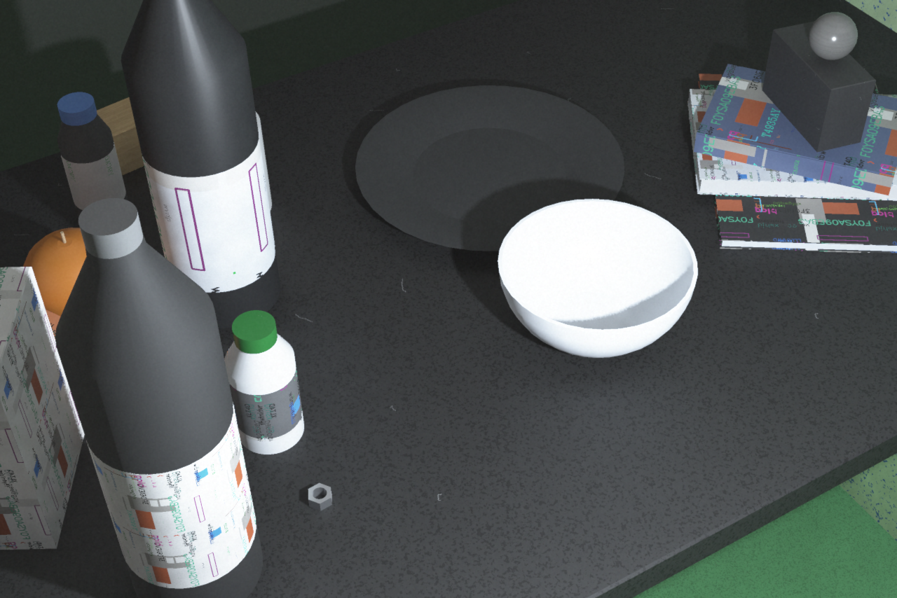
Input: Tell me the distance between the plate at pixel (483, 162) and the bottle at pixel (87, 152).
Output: approximately 351 mm
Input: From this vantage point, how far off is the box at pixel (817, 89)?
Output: approximately 1099 mm
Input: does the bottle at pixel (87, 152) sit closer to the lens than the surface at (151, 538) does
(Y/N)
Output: N
